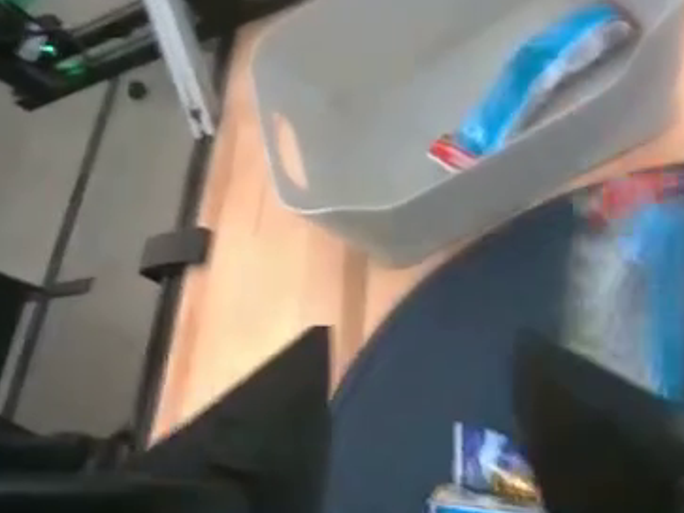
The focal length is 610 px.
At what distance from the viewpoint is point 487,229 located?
0.318 metres

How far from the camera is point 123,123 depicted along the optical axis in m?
2.235

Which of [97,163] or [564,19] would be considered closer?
[564,19]

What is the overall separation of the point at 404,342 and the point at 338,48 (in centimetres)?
17.2

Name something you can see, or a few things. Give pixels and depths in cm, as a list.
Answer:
- blue bar (532, 82): 31.1 cm

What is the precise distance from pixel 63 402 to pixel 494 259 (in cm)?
174.1

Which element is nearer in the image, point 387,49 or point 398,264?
point 398,264

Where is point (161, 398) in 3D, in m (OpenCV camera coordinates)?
(-0.112, 0.088, 0.385)

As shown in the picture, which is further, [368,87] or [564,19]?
[368,87]

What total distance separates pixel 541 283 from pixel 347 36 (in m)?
0.177

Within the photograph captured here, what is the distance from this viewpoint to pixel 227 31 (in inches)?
20.02

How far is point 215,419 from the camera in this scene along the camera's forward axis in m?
0.071

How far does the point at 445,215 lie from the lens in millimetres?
298

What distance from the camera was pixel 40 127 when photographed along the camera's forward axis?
100.70 inches

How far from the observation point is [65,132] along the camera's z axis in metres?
2.426

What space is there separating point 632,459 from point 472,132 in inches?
10.25

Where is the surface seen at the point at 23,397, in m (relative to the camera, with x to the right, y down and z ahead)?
(-0.953, 0.420, 1.863)

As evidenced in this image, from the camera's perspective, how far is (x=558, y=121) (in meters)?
0.259
